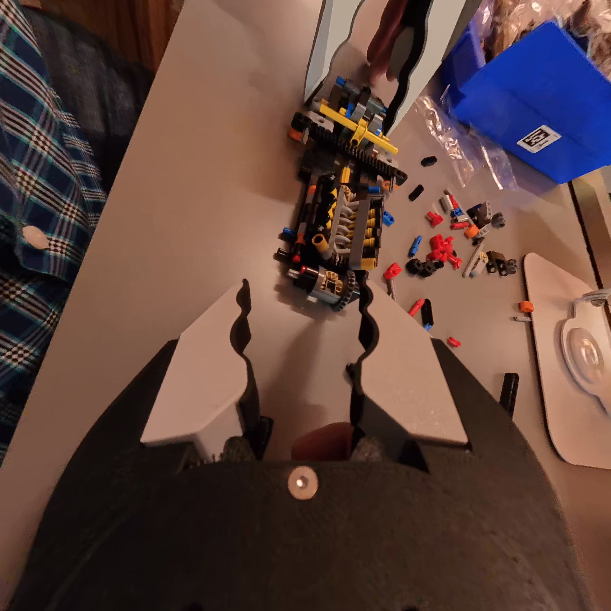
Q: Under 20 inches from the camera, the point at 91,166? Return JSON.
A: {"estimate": true}
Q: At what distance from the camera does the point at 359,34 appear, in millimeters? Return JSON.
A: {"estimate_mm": 281}
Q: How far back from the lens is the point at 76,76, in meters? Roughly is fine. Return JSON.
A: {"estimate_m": 0.22}
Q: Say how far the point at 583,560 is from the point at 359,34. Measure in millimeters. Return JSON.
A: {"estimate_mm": 547}
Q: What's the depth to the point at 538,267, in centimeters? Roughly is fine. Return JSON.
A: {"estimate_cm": 31}
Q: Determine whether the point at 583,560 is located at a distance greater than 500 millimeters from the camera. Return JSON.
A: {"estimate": false}
